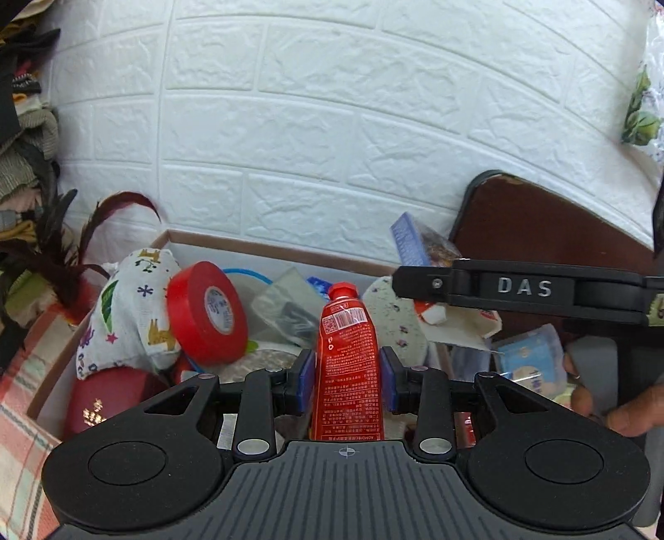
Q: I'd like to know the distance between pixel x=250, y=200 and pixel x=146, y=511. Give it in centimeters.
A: 29.6 centimeters or so.
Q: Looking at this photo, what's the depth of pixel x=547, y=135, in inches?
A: 9.3 inches or so.
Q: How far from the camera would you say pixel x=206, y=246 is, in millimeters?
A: I'd estimate 324 millimeters.
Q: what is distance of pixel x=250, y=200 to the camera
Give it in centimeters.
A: 29.7 centimeters from the camera.
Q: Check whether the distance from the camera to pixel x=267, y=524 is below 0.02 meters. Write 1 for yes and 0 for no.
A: 0
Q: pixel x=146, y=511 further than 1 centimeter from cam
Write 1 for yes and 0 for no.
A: 1
